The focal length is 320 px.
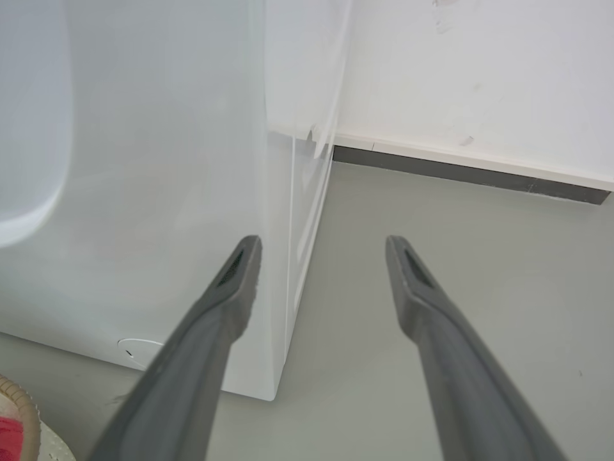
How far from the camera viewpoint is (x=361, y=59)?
0.649 metres

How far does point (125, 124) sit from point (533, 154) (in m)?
0.816

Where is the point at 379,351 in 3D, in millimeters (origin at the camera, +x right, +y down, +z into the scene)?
(106, 177, 452)

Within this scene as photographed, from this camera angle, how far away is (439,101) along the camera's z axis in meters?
0.661

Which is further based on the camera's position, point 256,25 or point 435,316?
point 256,25

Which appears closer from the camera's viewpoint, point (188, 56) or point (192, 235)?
point (188, 56)

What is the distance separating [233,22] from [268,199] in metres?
0.080

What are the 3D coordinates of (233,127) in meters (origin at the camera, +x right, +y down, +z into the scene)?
(-0.031, -0.043, 0.130)

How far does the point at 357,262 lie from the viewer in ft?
1.875

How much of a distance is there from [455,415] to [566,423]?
1.641 feet

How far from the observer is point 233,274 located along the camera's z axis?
0.093 m

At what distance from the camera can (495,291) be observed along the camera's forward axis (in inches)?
21.16

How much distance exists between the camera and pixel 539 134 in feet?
2.135

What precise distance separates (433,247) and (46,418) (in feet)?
2.097

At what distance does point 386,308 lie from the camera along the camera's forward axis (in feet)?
1.660

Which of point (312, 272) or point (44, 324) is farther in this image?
point (312, 272)

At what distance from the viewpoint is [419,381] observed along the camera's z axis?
422 mm

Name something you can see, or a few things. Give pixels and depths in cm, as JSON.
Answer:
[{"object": "white wall", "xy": [518, 77], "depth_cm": 59.3}]
